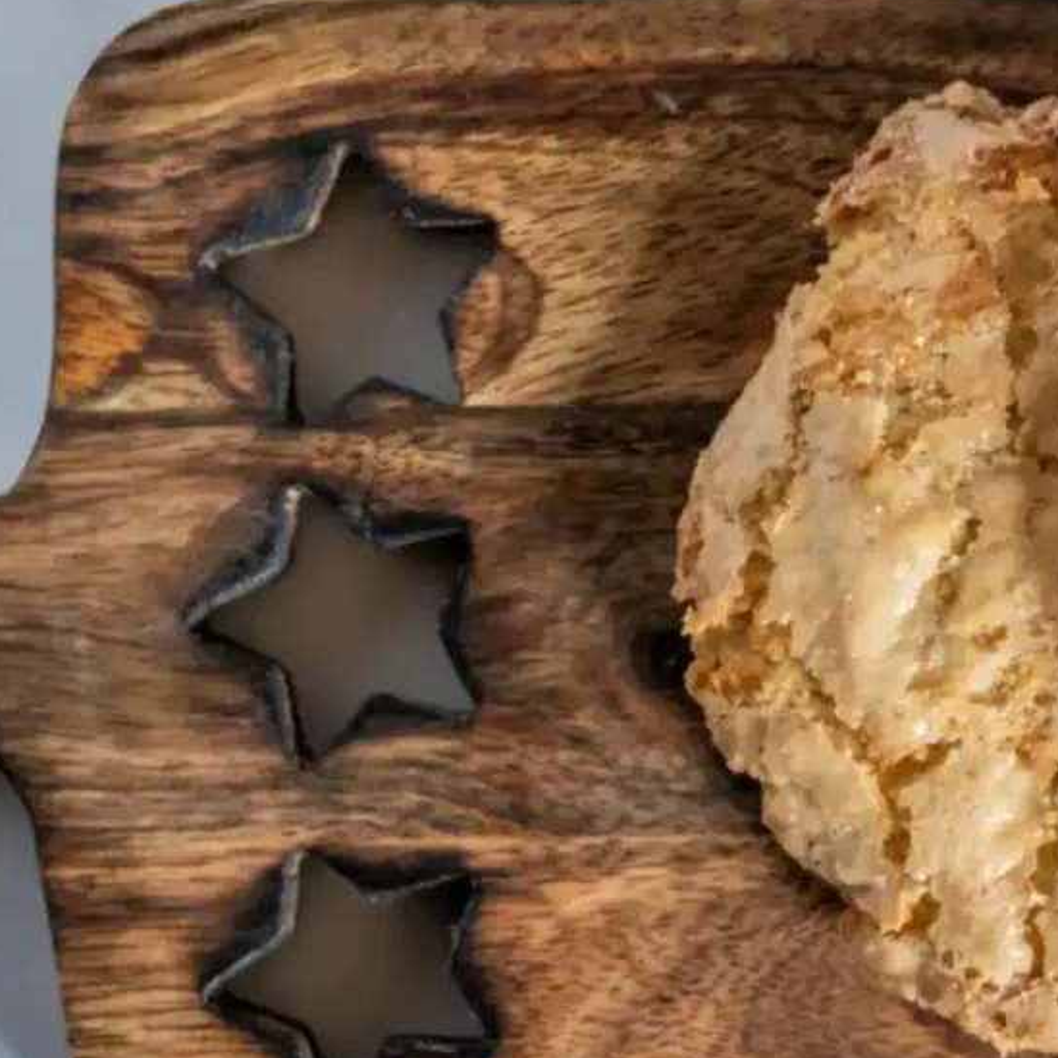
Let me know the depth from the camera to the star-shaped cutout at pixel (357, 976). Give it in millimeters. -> Close to 336 mm.
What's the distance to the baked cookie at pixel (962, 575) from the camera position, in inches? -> I'd estimate 11.7 in.
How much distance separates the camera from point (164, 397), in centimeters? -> The camera is 32.8 cm from point (164, 397).
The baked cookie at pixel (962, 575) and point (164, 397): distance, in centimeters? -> About 10.4 cm apart.
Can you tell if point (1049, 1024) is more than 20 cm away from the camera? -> Yep.
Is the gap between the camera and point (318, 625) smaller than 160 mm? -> Nope.
